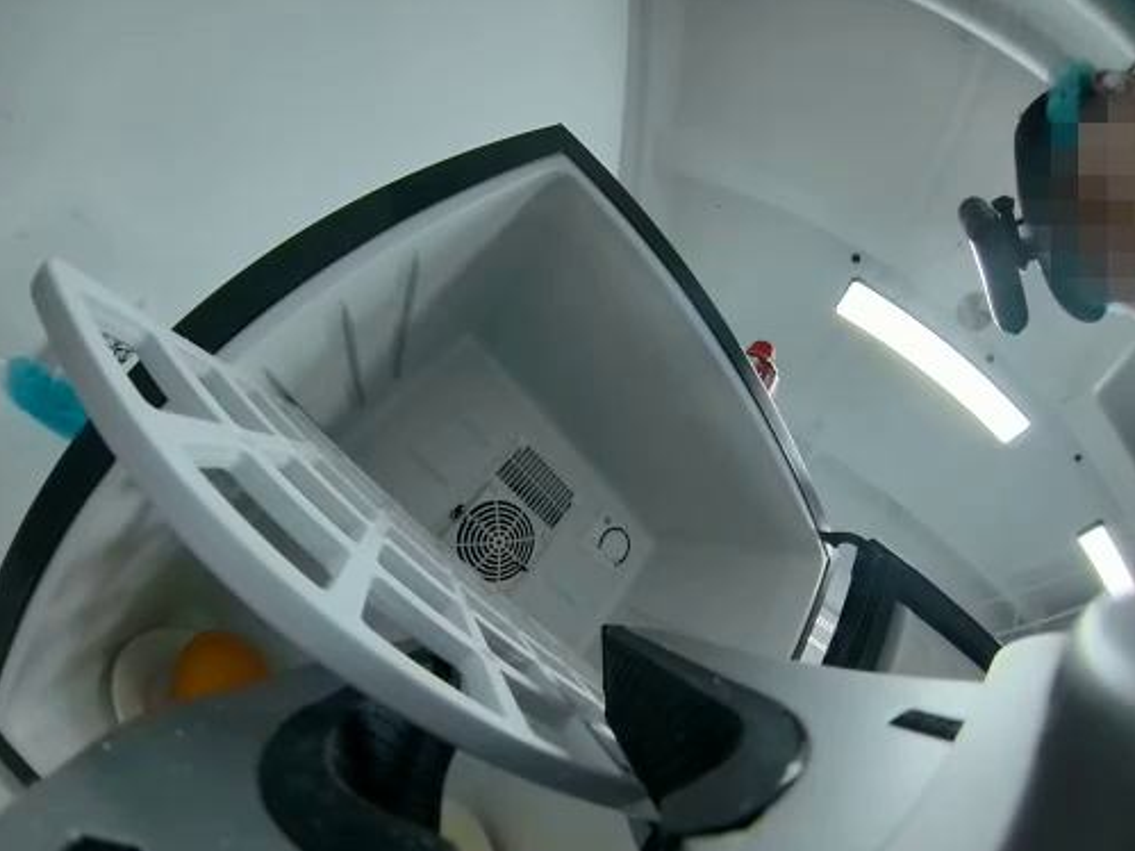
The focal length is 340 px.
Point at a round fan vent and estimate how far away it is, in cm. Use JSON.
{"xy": [492, 538], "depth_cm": 32.4}
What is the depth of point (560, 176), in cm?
16.3
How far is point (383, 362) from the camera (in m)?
0.220
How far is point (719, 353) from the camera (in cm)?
19.1
